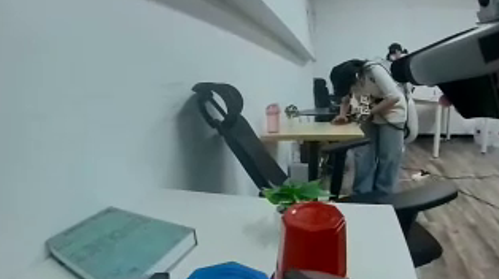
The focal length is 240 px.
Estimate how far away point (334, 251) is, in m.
0.159
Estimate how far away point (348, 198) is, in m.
1.078
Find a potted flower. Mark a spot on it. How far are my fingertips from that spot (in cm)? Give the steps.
Where the fingertips would meet: pixel (242, 270), depth ~ 11.0 cm
Potted flower: pixel (285, 195), depth ~ 39.3 cm
Ahead = object depth - fingertip depth = 39.3 - 11.0 = 28.3 cm
Right of the fingertips ~ 9.1 cm
Down from the fingertips ~ 0.7 cm
Distance = sqrt(ahead**2 + right**2 + down**2) = sqrt(28.3**2 + 9.1**2 + 0.7**2) = 29.7 cm
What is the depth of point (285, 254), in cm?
17.7
